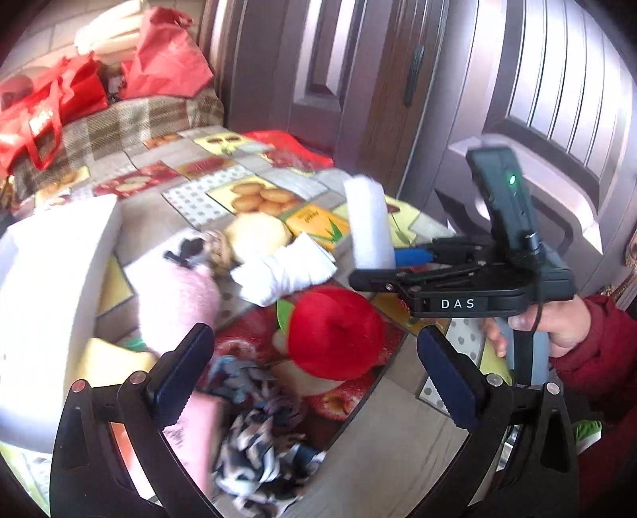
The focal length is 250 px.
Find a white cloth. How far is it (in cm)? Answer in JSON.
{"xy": [299, 265], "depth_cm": 21.4}
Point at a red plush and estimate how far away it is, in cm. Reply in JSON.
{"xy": [337, 331], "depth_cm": 15.2}
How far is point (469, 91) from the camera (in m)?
0.39
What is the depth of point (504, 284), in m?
0.11
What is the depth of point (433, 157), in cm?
52.2
